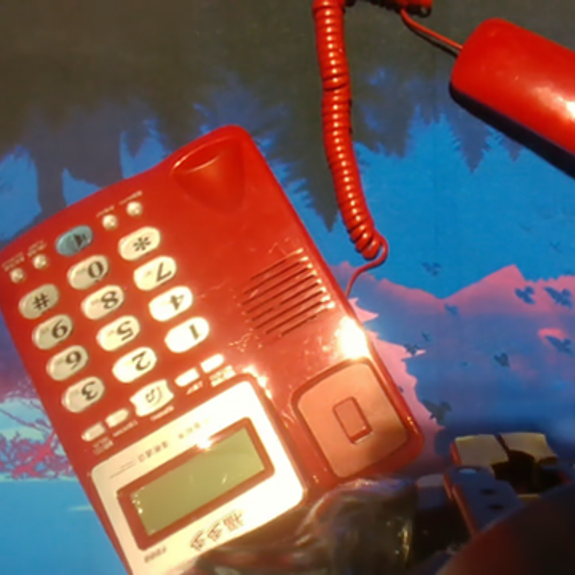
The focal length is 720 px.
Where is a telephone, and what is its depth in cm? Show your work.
Position in the image: (224, 401)
Opposite edges: (109, 188), (280, 514)
Size in the image = √((280 - 109)² + (514 - 188)²) = 368 px
True size ≈ 19.5 cm
Distance = focal length × true size / size in the image = 720 × 19.5 / 368 = 38.2 cm
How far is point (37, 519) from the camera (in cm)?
41.3
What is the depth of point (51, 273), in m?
0.384
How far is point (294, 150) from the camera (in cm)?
41.5
